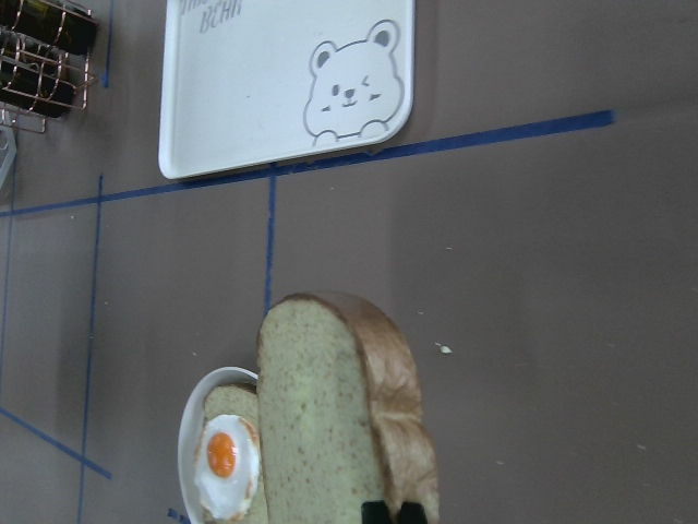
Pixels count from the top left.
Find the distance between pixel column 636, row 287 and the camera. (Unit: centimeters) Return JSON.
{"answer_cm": 29.9}

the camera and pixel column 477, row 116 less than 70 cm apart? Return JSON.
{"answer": true}

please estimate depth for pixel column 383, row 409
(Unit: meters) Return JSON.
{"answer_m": 0.153}

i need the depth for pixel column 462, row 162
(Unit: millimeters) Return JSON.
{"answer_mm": 379}

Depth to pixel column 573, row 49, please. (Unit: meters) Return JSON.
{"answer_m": 0.332}

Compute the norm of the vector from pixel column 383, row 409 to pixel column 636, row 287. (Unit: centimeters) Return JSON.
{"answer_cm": 21.8}

